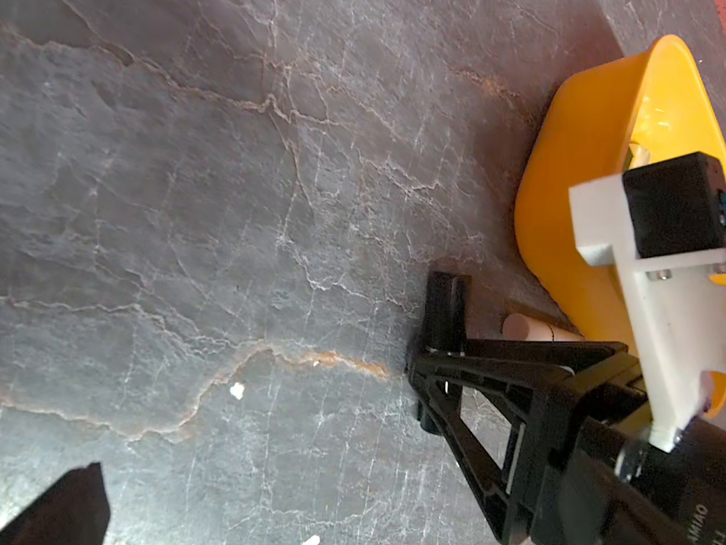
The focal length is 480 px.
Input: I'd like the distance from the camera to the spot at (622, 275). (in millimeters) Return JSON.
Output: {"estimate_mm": 174}
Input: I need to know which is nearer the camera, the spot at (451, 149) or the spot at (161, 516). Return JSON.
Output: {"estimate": "spot at (161, 516)"}
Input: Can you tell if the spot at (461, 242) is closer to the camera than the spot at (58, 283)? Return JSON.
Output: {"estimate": false}
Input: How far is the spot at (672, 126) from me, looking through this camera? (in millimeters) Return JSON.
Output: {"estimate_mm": 351}
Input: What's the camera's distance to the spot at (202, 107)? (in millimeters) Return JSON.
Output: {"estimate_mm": 172}
